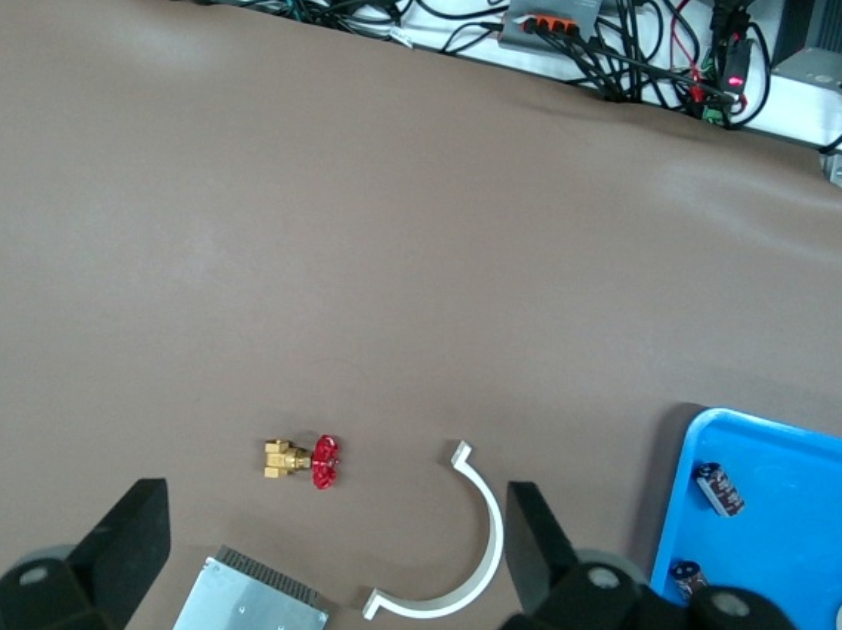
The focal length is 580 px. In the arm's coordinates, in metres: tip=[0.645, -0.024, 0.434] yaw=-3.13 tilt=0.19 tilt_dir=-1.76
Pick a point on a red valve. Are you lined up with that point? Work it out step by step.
Red valve: pixel (327, 448)
Spot straight below the gripper: (349, 396)
Error right in the picture ~ -0.022 m
Error up in the picture ~ -0.049 m
Picture right, in the arm's axes = (cos(yaw), sin(yaw)) = (cos(-3.13), sin(-3.13)) = (-1.000, -0.012)
Picture up, in the arm's axes = (-sin(yaw), cos(yaw)) = (0.012, -1.000)
Move = error right * picture right + error up * picture up = -0.022 * (-1.000, -0.012) + (-0.049) * (0.012, -1.000) = (0.021, 0.049) m
New position = tip + move = (0.645, -0.024) + (0.021, 0.049) = (0.666, 0.025) m
Distance to move = sqrt(0.021**2 + 0.049**2) = 0.053 m
Lined up (within 0.02 m)? 0.053 >= 0.02, so no
